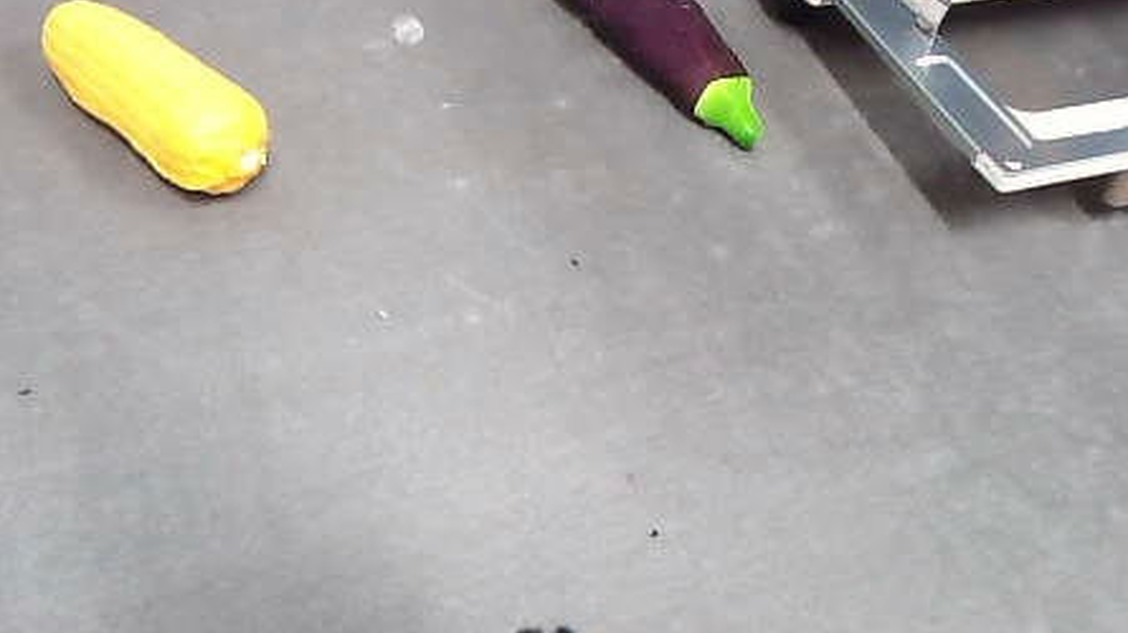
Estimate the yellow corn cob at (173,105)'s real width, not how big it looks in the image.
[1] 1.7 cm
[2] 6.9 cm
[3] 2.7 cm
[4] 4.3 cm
[4] 4.3 cm
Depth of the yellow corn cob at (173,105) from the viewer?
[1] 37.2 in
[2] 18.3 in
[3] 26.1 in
[2] 18.3 in
